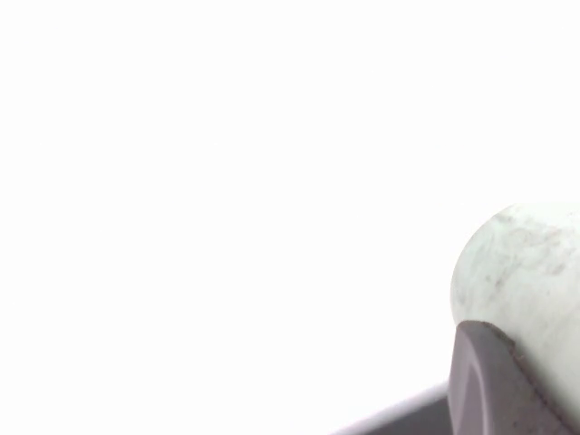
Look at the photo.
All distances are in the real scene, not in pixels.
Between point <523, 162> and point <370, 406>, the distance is 34.4 centimetres.
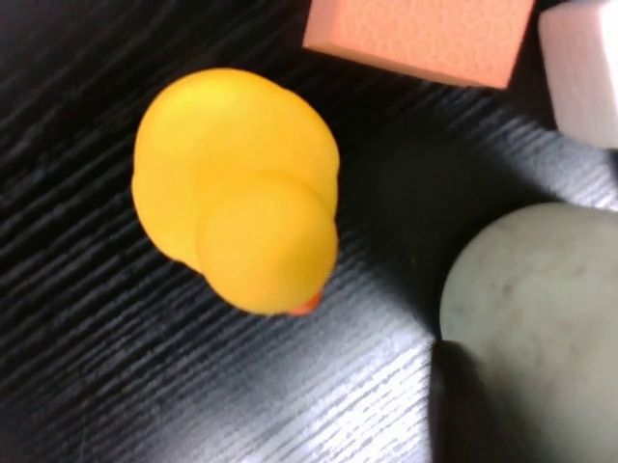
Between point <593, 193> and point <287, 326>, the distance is 9.8 centimetres.
